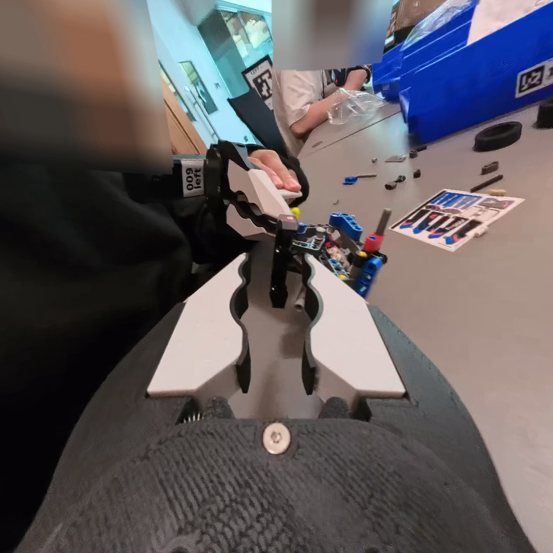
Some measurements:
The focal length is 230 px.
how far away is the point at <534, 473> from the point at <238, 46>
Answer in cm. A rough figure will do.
610 centimetres

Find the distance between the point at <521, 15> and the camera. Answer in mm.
363 millimetres

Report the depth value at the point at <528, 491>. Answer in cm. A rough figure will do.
10 centimetres

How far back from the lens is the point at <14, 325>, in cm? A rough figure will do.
20 centimetres

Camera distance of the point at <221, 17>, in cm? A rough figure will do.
404 centimetres

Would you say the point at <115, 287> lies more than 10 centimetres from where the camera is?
yes

